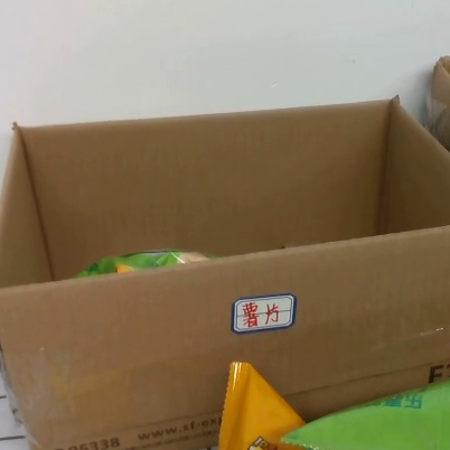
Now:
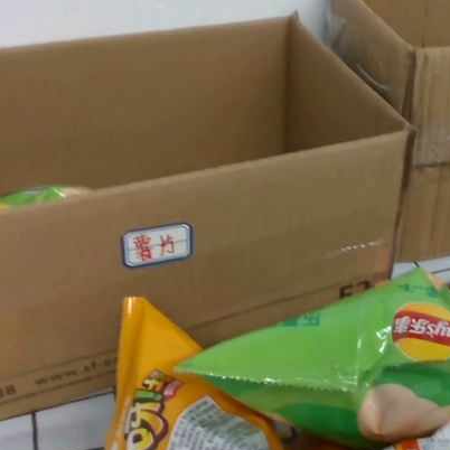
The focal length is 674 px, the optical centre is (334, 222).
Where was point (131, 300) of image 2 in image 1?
[237, 365]
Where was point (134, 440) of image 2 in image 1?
out of view
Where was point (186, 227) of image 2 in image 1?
[291, 298]
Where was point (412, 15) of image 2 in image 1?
out of view
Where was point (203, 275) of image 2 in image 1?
[302, 346]
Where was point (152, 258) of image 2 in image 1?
[258, 325]
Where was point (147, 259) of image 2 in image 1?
[253, 326]
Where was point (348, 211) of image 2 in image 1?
[445, 292]
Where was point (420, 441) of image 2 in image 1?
out of view
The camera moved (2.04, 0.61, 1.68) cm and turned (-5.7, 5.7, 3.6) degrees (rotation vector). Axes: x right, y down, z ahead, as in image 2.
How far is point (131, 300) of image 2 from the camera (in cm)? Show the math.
In image 1: (237, 365)
Lens distortion: small
Corrected for the turn = (237, 365) rotated by (5.7, -5.7, -3.6) degrees = (177, 306)
Parallax in x = 177 - 131 = 46 px
Pixels from centre = 177 - 334 = -157 px
Depth = (focal length * move right - pixels from centre * move ahead) / parallax = (674 * 2.04 - (-157) * 1.68) / 46 = (1374.96 - (-263.76)) / 46 = 1638.72 / 46 = 35.6 cm
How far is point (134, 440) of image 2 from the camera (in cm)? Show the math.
In image 1: out of view, so can't triangulate
Depth by eye: about 30.1 cm
